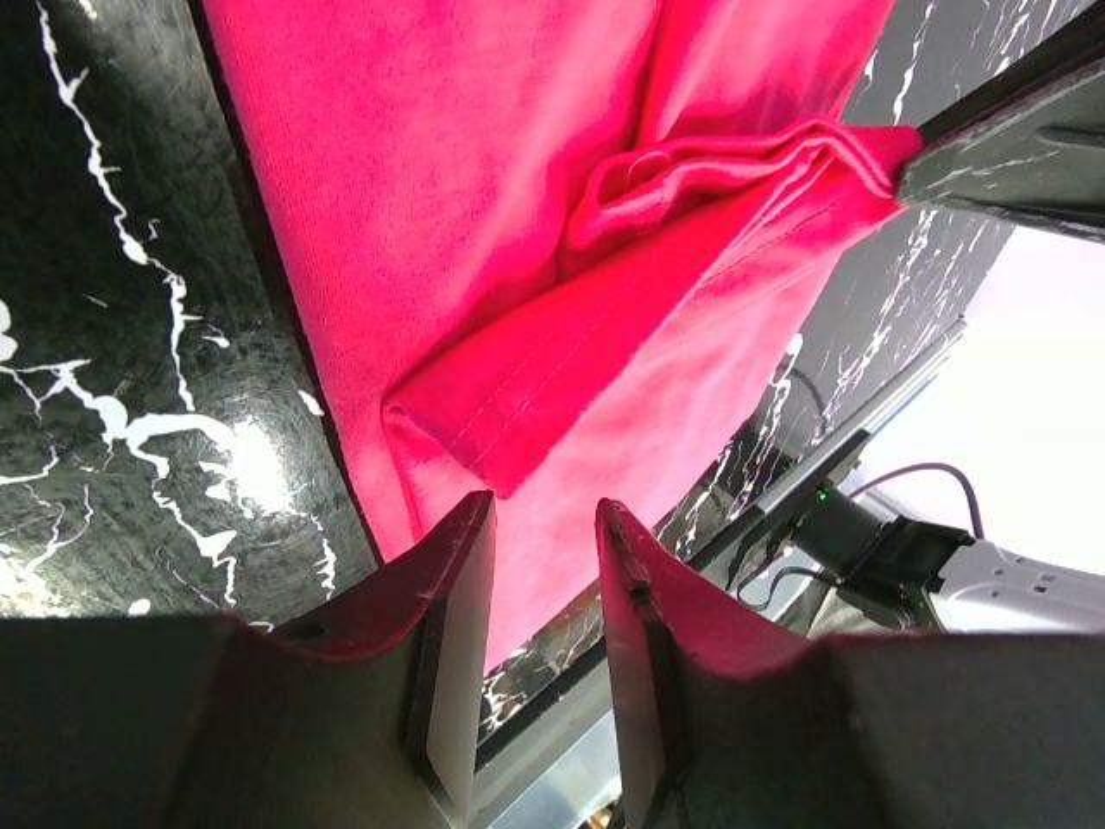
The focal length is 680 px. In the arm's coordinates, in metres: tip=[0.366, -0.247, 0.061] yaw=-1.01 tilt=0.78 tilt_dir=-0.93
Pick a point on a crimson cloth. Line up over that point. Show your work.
Crimson cloth: at (565, 220)
Spot straight below the gripper: (521, 486)
Gap right in the image ~ 0.041 m
Gap up in the image ~ 0.039 m
Image right, in the arm's axes = (cos(yaw), sin(yaw)) = (cos(-1.01), sin(-1.01)) = (0.532, -0.847)
Image up, in the arm's axes = (-sin(yaw), cos(yaw)) = (0.847, 0.532)
Move = gap right * image right + gap up * image up = 0.041 * (0.532, -0.847) + 0.039 * (0.847, 0.532) = (0.055, -0.014) m
Target = tip + move = (0.366, -0.247) + (0.055, -0.014) = (0.421, -0.261) m
Length of the move = sqrt(0.055**2 + (-0.014)**2) = 0.057 m
Already lined up (within 0.02 m)? 0.057 >= 0.02, so no
